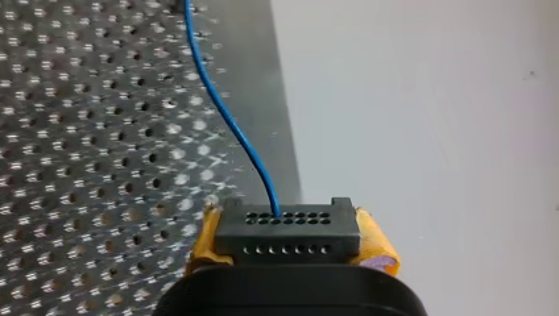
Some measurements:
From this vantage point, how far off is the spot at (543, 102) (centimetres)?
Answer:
about 37.6 centimetres
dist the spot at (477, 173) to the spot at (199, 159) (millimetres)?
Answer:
about 244 millimetres
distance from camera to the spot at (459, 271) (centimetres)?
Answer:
about 34.8 centimetres
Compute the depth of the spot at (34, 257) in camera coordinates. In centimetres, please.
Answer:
about 28.5 centimetres
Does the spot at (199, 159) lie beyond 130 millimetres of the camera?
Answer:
yes
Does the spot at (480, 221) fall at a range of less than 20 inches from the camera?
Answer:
yes
